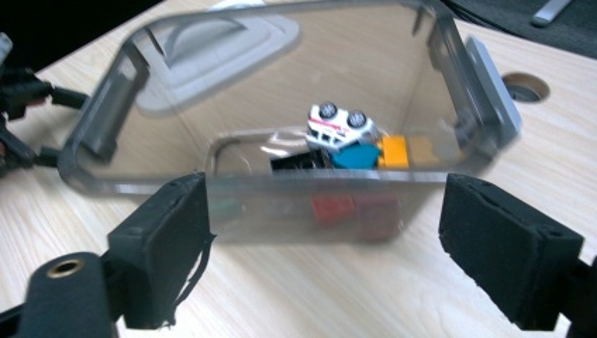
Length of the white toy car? Looks like 61 mm.
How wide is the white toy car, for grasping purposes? 36 mm
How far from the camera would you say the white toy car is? Roughly 271 mm.
